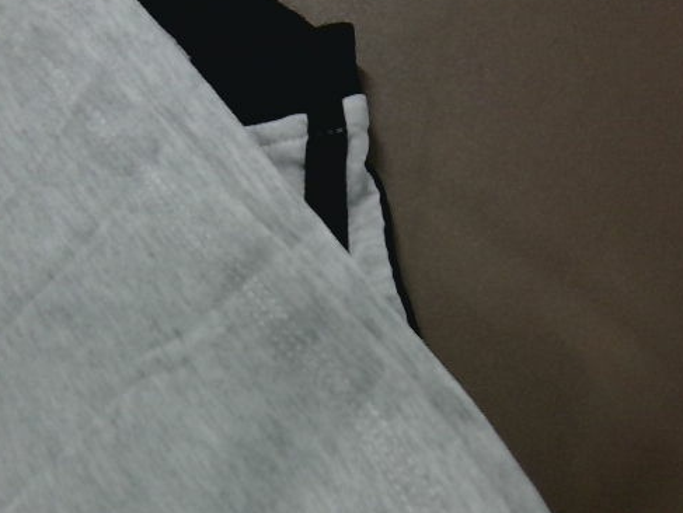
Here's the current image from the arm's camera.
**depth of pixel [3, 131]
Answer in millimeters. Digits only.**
188

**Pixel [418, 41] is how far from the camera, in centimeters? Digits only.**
18.0

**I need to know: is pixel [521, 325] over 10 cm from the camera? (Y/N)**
Y

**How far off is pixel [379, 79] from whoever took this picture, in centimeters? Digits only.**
18.0

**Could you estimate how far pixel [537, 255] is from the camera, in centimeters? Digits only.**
16.7

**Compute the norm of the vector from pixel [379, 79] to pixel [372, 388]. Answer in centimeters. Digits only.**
8.4

